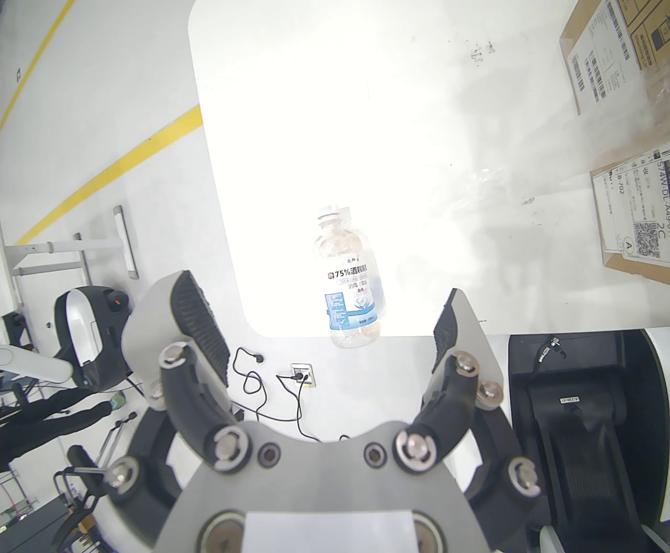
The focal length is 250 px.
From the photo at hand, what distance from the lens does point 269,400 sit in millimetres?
1273

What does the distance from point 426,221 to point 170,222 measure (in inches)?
58.99

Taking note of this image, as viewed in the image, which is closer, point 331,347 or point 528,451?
point 528,451

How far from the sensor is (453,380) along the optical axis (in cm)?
8.3

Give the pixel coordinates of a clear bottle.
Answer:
(347, 282)

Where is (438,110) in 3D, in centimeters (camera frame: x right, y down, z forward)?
(12.8, -19.1, 27.6)

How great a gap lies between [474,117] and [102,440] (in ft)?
11.676

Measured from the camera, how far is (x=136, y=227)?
152.8cm

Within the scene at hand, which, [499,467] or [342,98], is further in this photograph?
[342,98]

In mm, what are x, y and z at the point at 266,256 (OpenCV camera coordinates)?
(-97, -36, 411)

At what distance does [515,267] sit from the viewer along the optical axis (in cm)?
27.3

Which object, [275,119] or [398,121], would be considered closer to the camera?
[398,121]

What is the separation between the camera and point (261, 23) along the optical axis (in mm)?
339

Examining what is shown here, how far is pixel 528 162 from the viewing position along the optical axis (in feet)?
0.822

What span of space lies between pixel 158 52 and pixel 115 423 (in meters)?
2.719

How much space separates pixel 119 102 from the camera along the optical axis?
1413mm

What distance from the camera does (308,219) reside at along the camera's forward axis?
1.206 ft

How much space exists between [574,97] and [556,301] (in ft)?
0.686
